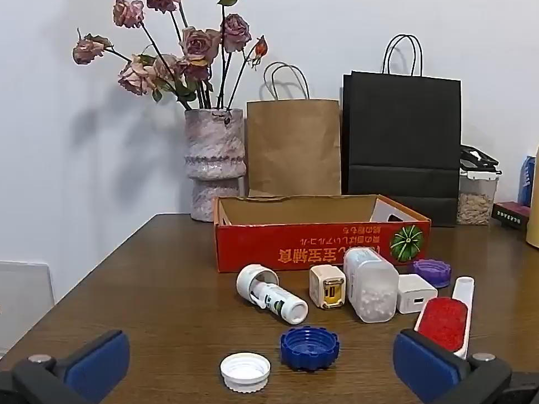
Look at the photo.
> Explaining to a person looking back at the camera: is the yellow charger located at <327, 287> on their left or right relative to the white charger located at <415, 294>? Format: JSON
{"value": "right"}
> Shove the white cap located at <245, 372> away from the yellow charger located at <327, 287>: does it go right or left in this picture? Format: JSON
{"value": "left"}
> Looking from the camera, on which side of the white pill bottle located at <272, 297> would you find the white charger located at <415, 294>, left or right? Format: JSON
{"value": "right"}
